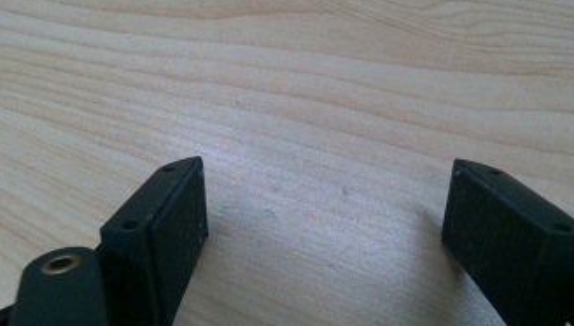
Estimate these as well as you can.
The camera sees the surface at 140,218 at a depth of 6.1 cm.
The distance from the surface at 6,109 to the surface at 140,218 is 9.9 cm.
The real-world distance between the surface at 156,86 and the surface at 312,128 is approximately 5.5 cm.
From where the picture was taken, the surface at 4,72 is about 13.5 cm away.
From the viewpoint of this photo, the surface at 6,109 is 12.7 cm away.
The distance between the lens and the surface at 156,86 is 13.1 cm.
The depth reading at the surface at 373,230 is 10.4 cm.
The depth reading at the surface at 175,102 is 12.7 cm.
